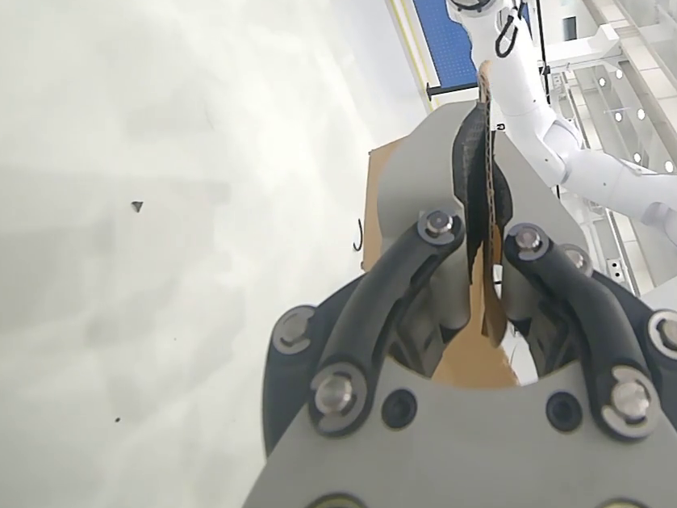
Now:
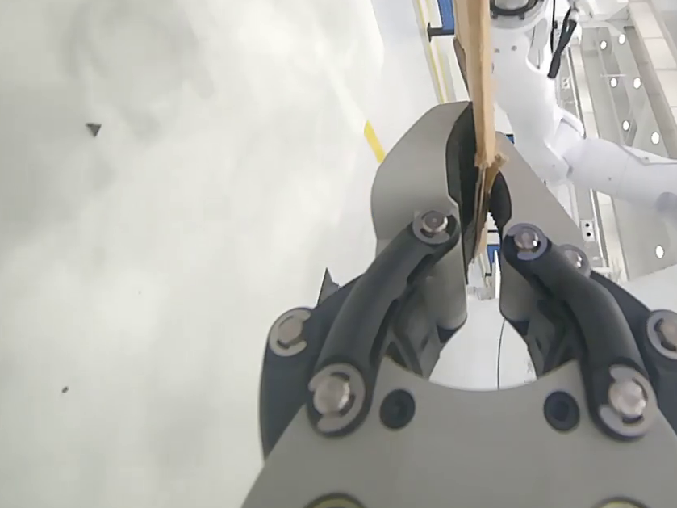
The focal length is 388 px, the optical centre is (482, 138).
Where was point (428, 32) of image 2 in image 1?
[428, 92]
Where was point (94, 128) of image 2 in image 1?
[137, 205]
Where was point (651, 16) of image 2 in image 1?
[644, 49]
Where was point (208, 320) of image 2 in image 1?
[229, 362]
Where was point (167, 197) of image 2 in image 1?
[192, 255]
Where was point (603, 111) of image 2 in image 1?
[613, 146]
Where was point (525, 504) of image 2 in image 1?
on the gripper
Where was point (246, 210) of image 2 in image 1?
[259, 265]
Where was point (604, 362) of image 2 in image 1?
on the gripper
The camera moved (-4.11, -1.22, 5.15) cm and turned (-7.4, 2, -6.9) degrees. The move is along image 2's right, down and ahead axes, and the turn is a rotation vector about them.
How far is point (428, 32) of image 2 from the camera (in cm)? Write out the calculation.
Match in image 1: (428, 92)
Lens distortion: small
Without the rotation = (428, 92) rotated by (7.4, -2, 6.9) degrees = (422, 33)
Disparity in x = 422 - 428 = -6 px, too small to triangulate
Depth by eye: about 353.2 cm
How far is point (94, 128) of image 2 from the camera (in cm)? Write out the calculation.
Match in image 1: (137, 205)
Lens distortion: too large to triangulate
Depth by eye: about 19.0 cm
